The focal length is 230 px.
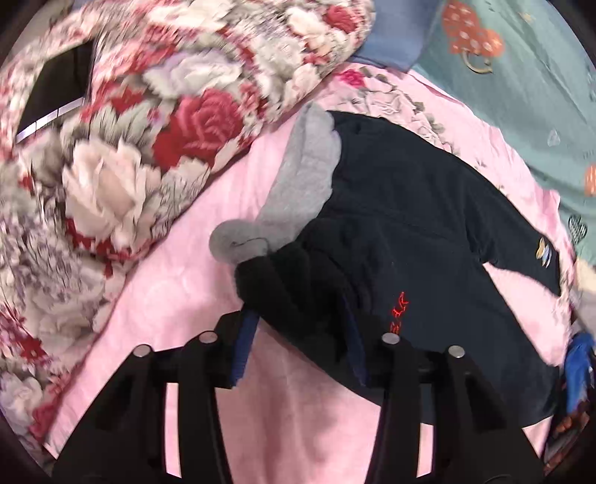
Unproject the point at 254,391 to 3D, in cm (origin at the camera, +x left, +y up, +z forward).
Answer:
(2.9, -10.5, 13.0)

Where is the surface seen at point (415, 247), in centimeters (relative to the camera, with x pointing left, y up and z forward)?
(-10.0, -0.7, 17.6)

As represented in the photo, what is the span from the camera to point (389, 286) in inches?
6.17

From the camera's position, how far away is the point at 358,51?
1.083ft

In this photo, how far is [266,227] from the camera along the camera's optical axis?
152mm

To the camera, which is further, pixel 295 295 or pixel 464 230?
pixel 464 230

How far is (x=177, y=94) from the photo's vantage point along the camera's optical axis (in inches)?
4.46

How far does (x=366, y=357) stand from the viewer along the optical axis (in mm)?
69

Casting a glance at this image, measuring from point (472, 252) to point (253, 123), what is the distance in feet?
0.837

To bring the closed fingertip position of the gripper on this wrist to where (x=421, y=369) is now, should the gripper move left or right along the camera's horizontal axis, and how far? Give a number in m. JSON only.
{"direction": "right", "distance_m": 0.044}

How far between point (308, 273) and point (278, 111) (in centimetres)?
16.6

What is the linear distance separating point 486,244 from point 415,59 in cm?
36.5

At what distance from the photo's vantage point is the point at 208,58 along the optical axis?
0.404ft

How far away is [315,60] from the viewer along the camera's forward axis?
0.212m

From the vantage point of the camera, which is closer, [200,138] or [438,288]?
[200,138]

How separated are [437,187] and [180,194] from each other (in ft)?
0.792

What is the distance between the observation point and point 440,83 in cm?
38.2

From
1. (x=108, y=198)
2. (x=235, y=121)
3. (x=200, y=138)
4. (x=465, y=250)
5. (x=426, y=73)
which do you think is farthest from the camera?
(x=426, y=73)

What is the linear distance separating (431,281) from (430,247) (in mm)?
30

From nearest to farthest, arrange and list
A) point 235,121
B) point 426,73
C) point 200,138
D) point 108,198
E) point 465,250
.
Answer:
point 108,198, point 200,138, point 235,121, point 465,250, point 426,73

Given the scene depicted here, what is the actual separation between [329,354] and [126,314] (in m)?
0.145

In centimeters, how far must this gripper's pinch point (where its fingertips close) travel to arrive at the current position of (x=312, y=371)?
6.4

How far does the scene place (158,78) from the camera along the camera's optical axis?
102 millimetres

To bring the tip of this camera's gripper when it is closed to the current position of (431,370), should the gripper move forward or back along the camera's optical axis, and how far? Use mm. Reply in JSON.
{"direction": "back", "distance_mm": 68}

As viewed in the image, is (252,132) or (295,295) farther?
(252,132)

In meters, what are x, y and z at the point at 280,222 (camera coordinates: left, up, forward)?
(0.012, 0.012, 0.165)

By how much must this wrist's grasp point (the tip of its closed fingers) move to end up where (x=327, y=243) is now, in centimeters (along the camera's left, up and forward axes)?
(-2.2, 3.1, 2.8)
